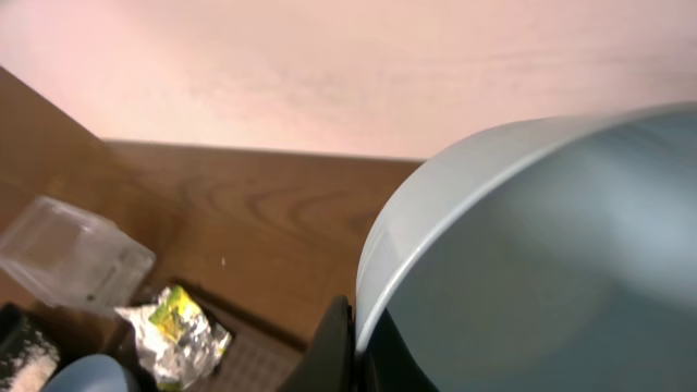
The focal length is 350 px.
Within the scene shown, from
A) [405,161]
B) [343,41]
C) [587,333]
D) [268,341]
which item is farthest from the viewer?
[405,161]

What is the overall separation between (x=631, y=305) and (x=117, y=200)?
2.874 feet

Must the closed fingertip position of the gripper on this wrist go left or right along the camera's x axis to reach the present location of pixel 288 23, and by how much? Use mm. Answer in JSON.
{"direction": "left", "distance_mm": 60}

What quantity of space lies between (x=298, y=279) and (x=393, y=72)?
27.3cm

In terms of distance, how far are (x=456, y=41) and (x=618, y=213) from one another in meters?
0.232

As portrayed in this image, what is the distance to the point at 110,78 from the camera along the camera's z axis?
649mm

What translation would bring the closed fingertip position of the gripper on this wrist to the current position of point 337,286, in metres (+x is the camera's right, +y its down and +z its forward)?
(-0.010, 0.076, 0.328)

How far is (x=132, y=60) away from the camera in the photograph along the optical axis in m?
0.563

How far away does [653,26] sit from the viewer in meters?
0.241

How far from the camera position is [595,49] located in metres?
0.268

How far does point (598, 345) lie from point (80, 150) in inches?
47.32

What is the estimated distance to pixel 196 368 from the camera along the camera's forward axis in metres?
0.418

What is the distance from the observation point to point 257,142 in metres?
0.625

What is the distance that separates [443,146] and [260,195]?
302 millimetres

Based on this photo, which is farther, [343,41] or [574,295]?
[343,41]

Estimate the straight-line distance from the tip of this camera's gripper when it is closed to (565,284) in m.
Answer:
0.095

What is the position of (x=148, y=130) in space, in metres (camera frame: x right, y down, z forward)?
(-0.442, -0.145, 0.790)

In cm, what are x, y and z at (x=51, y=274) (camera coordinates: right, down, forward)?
(-54.9, 15.1, 65.4)

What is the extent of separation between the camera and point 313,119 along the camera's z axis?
1.632 ft

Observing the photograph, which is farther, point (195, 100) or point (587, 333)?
point (195, 100)

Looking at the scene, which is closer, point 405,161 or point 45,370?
point 405,161

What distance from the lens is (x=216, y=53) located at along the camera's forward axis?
0.460 meters

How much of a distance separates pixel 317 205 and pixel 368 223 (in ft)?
0.304

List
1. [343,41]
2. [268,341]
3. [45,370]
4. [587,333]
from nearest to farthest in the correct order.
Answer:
[587,333]
[343,41]
[268,341]
[45,370]

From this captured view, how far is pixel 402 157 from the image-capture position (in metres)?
0.488

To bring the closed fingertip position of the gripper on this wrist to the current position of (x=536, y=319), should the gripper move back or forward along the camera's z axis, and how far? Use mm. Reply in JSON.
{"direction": "forward", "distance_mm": 43}

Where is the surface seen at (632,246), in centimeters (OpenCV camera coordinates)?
(10.4, 1.9, 12.7)
